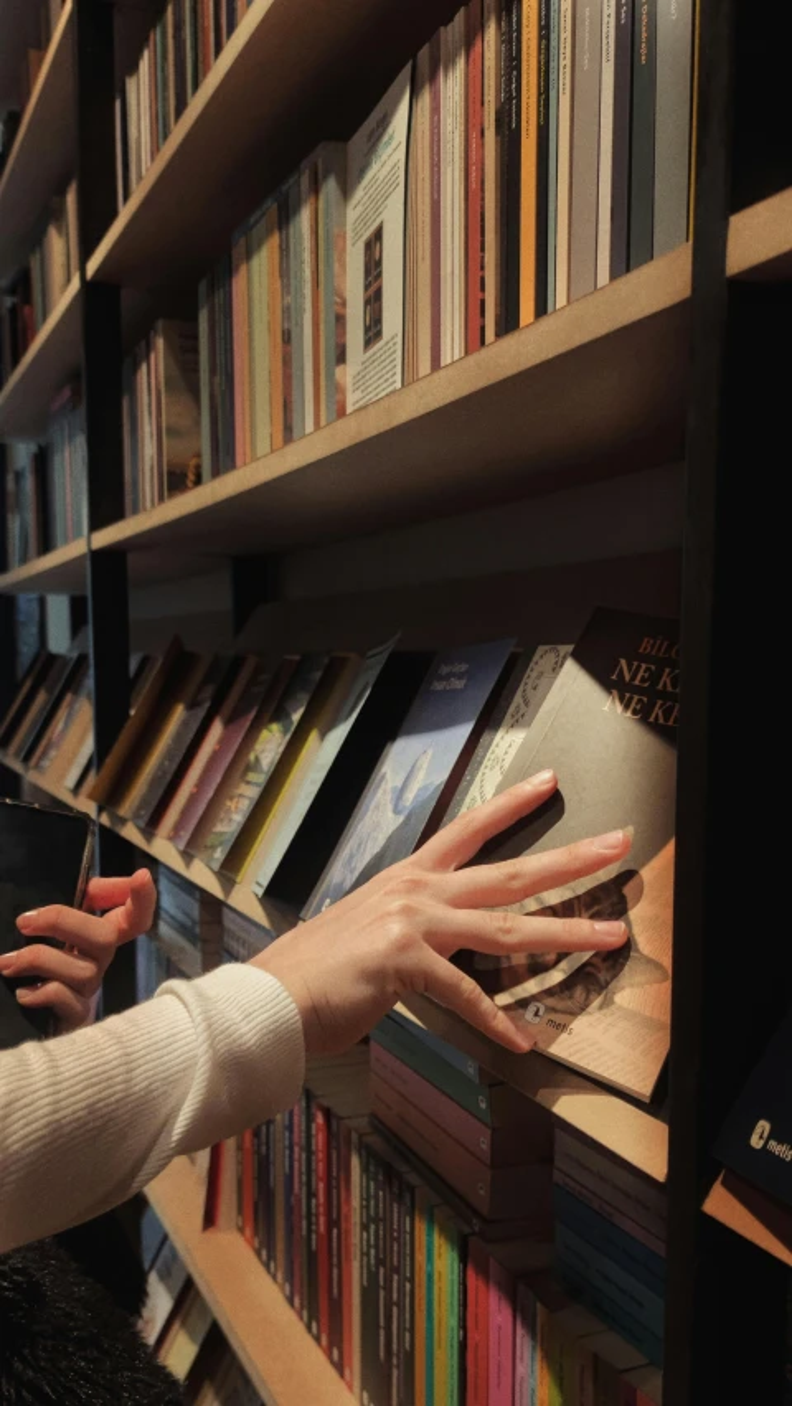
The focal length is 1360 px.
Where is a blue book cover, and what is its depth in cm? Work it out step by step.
Position in the image: (413, 769)
Opposite edges: (314, 915), (499, 641)
Size in the image = sqrt((499 - 314)^2 + (915 - 641)^2) = 331 px
Real size ≈ 18.2 cm
Distance from the camera = focal length * real size / size in the image = 1360 * 18.2 / 331 = 74.8 cm
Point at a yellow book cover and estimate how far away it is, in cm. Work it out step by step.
Position in the image: (292, 769)
Opposite edges: (236, 877), (352, 655)
Size in the image = sqrt((352 - 236)^2 + (877 - 655)^2) = 250 px
Real size ≈ 16.0 cm
Distance from the camera = focal length * real size / size in the image = 1360 * 16.0 / 250 = 87.0 cm
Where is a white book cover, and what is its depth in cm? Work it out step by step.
Position in the image: (377, 246)
Opposite edges: (363, 405), (410, 65)
Size in the image = sqrt((410 - 363)^2 + (405 - 65)^2) = 343 px
Real size ≈ 19.1 cm
Distance from the camera = focal length * real size / size in the image = 1360 * 19.1 / 343 = 75.7 cm
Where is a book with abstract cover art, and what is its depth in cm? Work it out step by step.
Position in the image: (639, 888)
Opposite edges: (586, 1073), (616, 611)
Size in the image = sqrt((616 - 586)^2 + (1073 - 611)^2) = 463 px
Real size ≈ 20.2 cm
Distance from the camera = focal length * real size / size in the image = 1360 * 20.2 / 463 = 59.3 cm
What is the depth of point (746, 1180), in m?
0.486
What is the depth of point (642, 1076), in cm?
53.8
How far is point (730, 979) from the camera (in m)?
0.495
